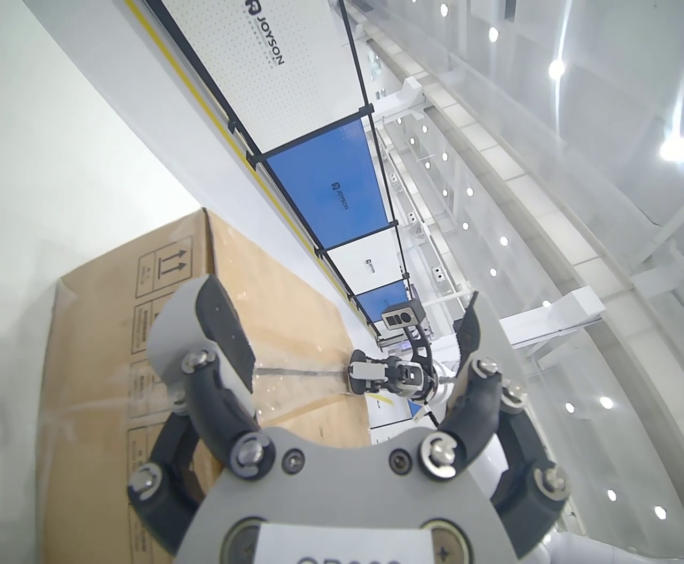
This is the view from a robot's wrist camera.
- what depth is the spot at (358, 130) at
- 87.5 in
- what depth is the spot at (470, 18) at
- 257.5 in
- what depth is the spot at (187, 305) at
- 3.2 in
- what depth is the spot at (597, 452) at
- 235.1 in
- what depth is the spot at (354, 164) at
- 97.7 in
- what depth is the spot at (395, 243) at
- 138.3 in
